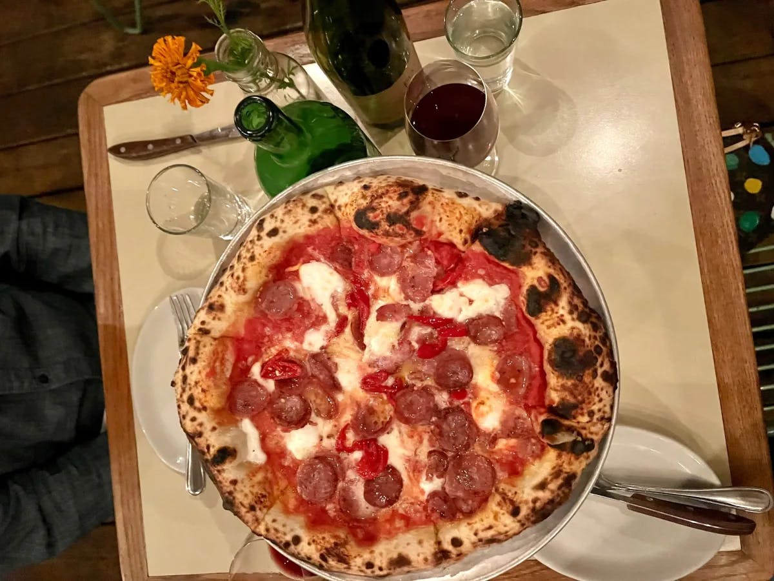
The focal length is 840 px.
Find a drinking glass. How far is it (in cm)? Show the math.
Pixel: (452, 115)
Opposite edges: (423, 67), (490, 174)
Apparent size = √((490 - 423)² + (174 - 67)²) = 126 px
Actual size ≈ 11.3 cm
Depth = focal length × actual size / apparent size = 840 × 11.3 / 126 = 75.3 cm
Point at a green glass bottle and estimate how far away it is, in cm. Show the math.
Pixel: (297, 139)
Opposite edges: (240, 132), (378, 150)
Apparent size = √((378 - 240)² + (150 - 132)²) = 139 px
Actual size ≈ 12.7 cm
Depth = focal length × actual size / apparent size = 840 × 12.7 / 139 = 76.7 cm
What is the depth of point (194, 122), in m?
0.885
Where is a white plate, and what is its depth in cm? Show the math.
Pixel: (158, 383)
Opposite edges: (159, 303), (164, 462)
Apparent size = √((164 - 159)² + (462 - 303)²) = 159 px
Actual size ≈ 16.1 cm
Depth = focal length × actual size / apparent size = 840 × 16.1 / 159 = 85.1 cm
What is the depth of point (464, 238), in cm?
70.0
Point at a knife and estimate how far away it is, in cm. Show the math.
Pixel: (682, 512)
Opposite edges: (591, 491), (754, 530)
Apparent size = √((754 - 591)² + (530 - 491)²) = 168 px
Actual size ≈ 13.7 cm
Depth = focal length × actual size / apparent size = 840 × 13.7 / 168 = 68.5 cm
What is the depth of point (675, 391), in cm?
77.8
